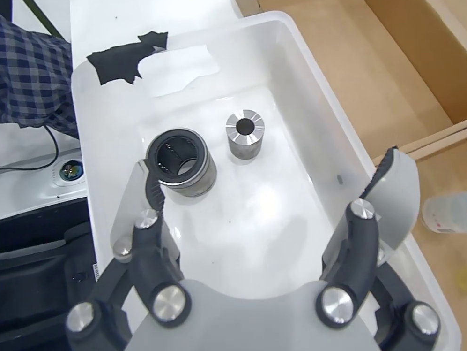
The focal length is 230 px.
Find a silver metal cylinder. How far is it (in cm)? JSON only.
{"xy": [245, 127], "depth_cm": 22.2}
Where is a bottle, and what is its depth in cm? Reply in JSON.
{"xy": [459, 211], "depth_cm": 19.2}
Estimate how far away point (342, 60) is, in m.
0.310
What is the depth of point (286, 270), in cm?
22.4
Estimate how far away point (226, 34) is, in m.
0.203
